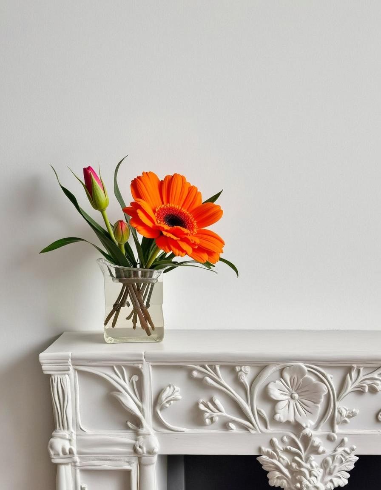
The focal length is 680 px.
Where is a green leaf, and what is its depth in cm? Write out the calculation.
Pixel: (127, 216)
Opposite edges: (115, 166), (142, 266)
Span in the image = √((142 − 115)² + (266 − 166)²) = 104 px
Real span ≈ 14.5 cm
Distance = focal length × real span / span in the image = 680 × 14.5 / 104 = 94.8 cm
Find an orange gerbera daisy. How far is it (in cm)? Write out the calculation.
Pixel: (175, 217)
Opposite edges: (132, 180), (220, 253)
Span in the image = √((220 − 132)² + (253 − 180)²) = 114 px
Real span ≈ 15.2 cm
Distance = focal length × real span / span in the image = 680 × 15.2 / 114 = 90.7 cm
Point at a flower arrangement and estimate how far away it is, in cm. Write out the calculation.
Pixel: (157, 230)
Opposite edges: (40, 252), (220, 237)
Span in the image = √((220 − 40)² + (252 − 237)²) = 181 px
Real span ≈ 24.6 cm
Distance = focal length × real span / span in the image = 680 × 24.6 / 181 = 92.4 cm
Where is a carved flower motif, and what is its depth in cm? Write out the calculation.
Pixel: (297, 396)
Opposite edges: (289, 366), (305, 426)
Span in the image = √((305 − 289)² + (426 − 366)²) = 62 px
Real span ≈ 8.2 cm
Distance = focal length × real span / span in the image = 680 × 8.2 / 62 = 89.9 cm
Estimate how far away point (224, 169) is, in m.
1.011
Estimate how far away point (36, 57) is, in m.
1.004
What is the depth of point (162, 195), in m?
0.927
